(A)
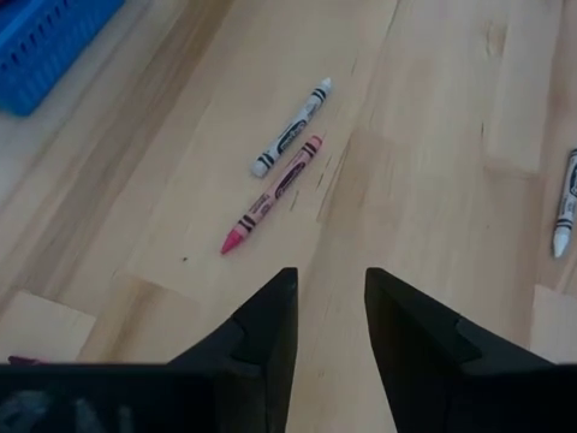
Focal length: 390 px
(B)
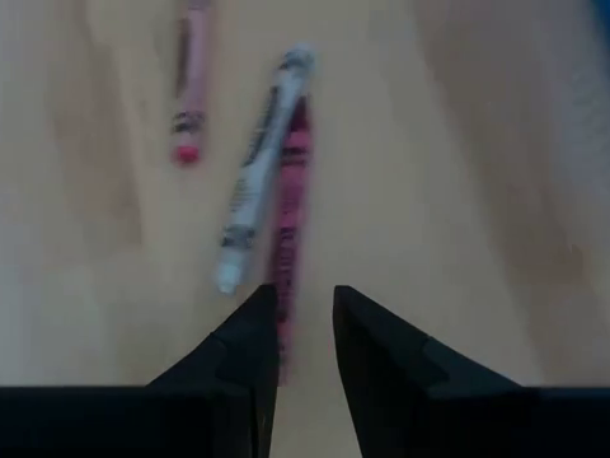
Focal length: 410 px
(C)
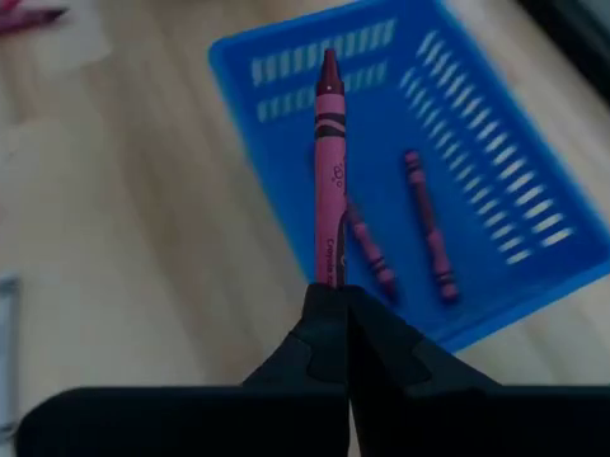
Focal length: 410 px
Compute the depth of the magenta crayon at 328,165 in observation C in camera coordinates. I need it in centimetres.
11.0
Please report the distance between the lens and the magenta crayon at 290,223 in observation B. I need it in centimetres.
13.1
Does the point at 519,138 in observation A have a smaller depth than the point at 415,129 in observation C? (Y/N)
N
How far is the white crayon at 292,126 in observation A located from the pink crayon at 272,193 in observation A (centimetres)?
4.5
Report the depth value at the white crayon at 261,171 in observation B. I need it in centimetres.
13.0
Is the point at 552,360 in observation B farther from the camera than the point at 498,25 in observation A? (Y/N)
N
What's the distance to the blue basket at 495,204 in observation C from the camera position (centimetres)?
19.9
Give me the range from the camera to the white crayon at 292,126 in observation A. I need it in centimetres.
24.3
